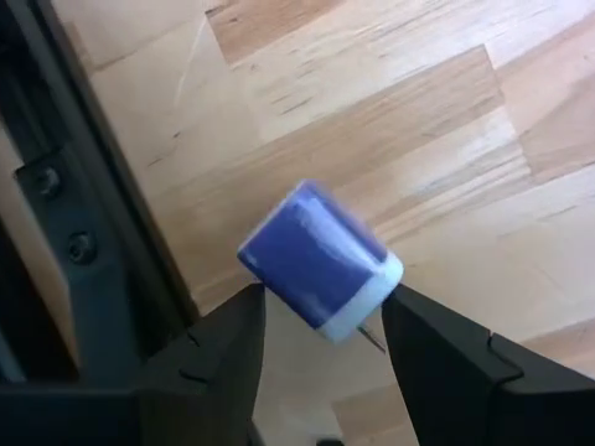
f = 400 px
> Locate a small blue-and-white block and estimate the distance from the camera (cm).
(317, 259), 9.0 centimeters
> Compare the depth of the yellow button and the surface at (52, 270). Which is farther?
Can't see any yellow button.
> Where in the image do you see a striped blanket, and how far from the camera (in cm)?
No striped blanket visible.
